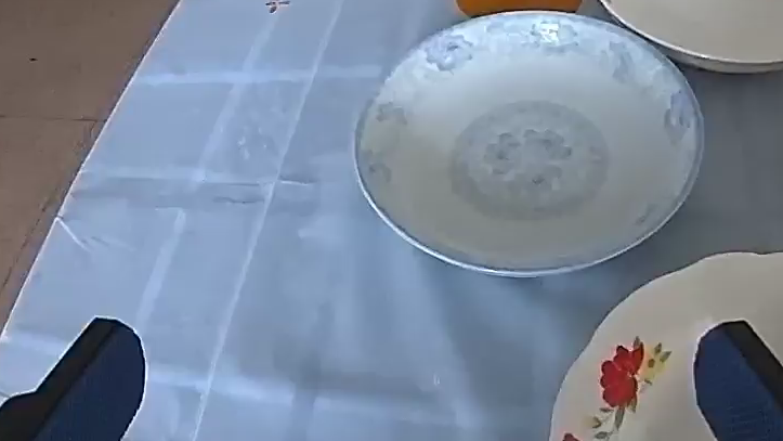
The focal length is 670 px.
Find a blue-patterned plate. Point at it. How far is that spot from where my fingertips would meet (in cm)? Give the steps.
Where the fingertips would meet: at (415, 306), depth ≈ 13.1 cm
Blue-patterned plate: at (527, 142), depth ≈ 35.6 cm
Forward = object depth - fingertip depth = 35.6 - 13.1 = 22.5 cm
Right of the fingertips ≈ 6.0 cm
Down from the fingertips ≈ -3.0 cm
Total distance = sqrt(forward^2 + right^2 + down^2) = sqrt(22.5^2 + 6.0^2 + (-3.0)^2) = 23.5 cm
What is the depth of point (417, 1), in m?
0.467
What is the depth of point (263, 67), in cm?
44.7
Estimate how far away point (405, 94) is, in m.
0.373
